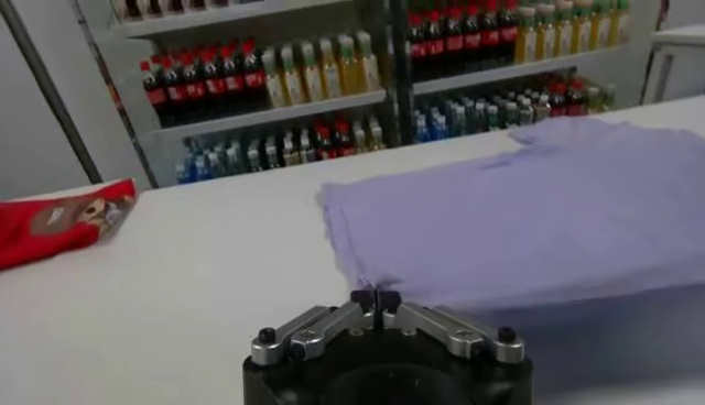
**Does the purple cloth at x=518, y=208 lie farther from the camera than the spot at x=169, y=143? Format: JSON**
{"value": false}

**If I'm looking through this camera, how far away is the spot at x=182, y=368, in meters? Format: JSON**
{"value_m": 0.321}

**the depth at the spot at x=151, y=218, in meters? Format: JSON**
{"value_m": 0.576}

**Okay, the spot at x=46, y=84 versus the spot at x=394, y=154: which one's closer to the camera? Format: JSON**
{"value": "spot at x=394, y=154"}

